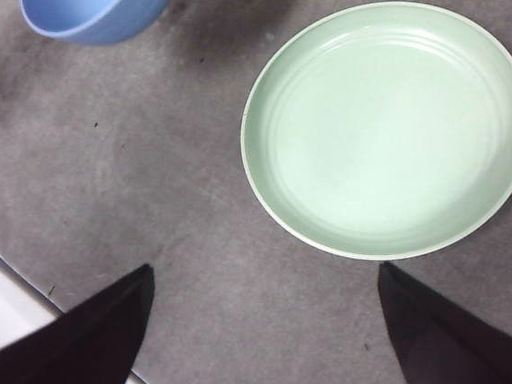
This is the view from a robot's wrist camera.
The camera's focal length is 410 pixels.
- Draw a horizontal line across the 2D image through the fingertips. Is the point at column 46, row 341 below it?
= yes
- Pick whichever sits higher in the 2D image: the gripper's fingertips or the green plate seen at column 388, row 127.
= the green plate seen at column 388, row 127
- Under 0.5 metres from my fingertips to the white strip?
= yes
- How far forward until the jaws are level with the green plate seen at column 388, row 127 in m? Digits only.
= 0.205
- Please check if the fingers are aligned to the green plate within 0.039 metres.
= no
